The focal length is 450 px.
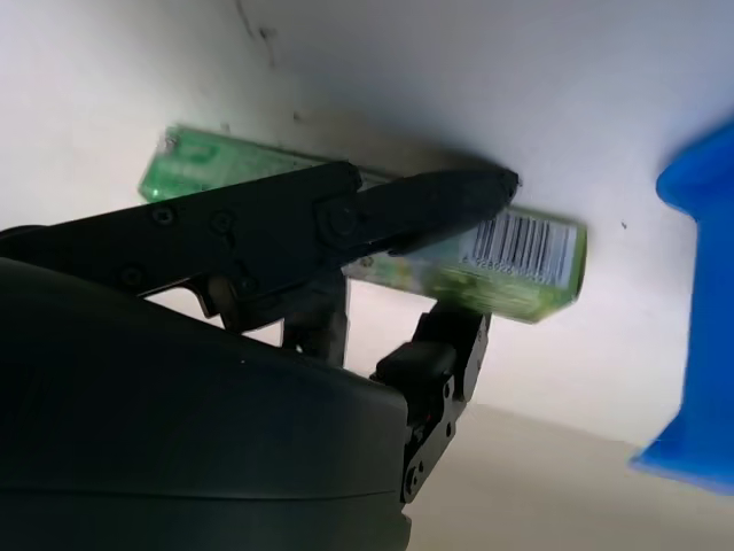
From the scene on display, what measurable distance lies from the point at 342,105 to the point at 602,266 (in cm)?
11.0

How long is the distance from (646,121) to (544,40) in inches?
1.29

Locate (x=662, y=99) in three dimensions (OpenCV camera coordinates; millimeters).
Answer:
(62, -39, 97)

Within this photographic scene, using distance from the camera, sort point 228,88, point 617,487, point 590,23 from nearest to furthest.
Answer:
point 590,23
point 228,88
point 617,487

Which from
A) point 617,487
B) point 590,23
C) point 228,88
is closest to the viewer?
point 590,23

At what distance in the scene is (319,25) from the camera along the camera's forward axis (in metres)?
0.102

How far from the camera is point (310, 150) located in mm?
144

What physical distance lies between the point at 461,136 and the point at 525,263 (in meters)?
0.041

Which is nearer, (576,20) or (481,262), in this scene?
(576,20)

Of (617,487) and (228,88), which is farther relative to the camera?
(617,487)

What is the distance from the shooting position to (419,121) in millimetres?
122

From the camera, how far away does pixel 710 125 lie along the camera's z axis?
0.100m

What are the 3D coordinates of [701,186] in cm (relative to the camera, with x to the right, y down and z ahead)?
(7.8, -2.2, 10.7)

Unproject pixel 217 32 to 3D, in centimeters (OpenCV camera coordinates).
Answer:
(-4.0, -6.1, 11.1)

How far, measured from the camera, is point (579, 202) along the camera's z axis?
136 mm

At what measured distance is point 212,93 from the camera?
0.132 metres

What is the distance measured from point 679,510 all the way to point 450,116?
521 millimetres

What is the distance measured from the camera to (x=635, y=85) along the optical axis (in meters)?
0.096

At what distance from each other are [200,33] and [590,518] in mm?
525

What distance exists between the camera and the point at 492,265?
13.2cm

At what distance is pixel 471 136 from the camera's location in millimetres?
123

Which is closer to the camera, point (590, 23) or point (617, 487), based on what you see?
point (590, 23)

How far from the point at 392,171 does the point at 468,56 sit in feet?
0.160
